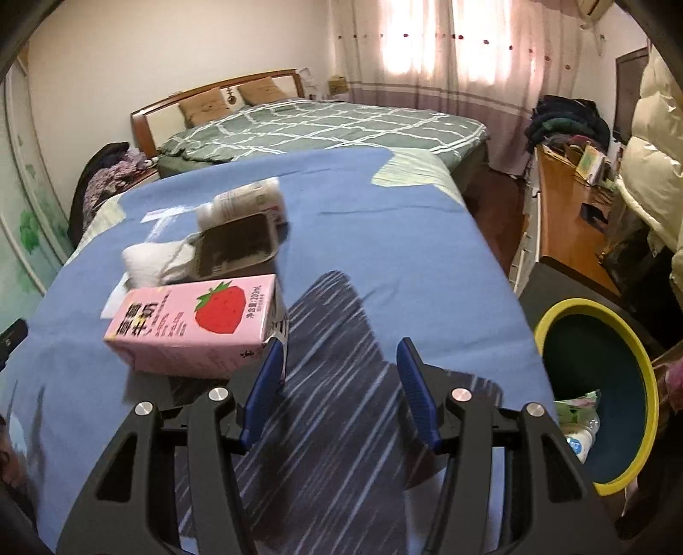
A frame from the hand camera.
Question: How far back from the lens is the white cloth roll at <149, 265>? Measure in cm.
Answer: 19.0 cm.

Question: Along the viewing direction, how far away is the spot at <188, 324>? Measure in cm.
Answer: 12.4 cm.

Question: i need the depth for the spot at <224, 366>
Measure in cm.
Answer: 12.7 cm.

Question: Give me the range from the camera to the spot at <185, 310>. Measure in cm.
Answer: 13.1 cm.

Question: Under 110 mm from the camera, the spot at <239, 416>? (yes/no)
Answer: Yes.

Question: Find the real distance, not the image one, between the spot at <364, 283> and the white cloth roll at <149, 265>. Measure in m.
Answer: 0.189 m.

